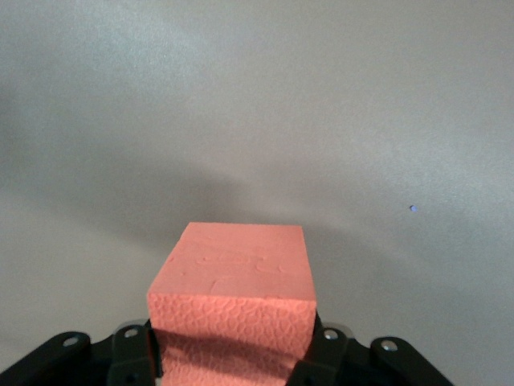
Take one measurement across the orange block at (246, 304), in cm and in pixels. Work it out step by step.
Actual size ≈ 5.9 cm
Edge pixels: (148, 304), (316, 304)
Apparent size = 316 − 148 = 168 px
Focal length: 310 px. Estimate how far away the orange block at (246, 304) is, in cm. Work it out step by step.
Depth = focal length × actual size / apparent size = 310 × 5.9 / 168 = 10.9 cm
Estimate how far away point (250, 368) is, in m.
0.116
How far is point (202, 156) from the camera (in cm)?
23.7
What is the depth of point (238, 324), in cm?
11.0
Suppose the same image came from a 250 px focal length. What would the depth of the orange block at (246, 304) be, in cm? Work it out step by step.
Depth = focal length × actual size / apparent size = 250 × 5.9 / 168 = 8.8 cm
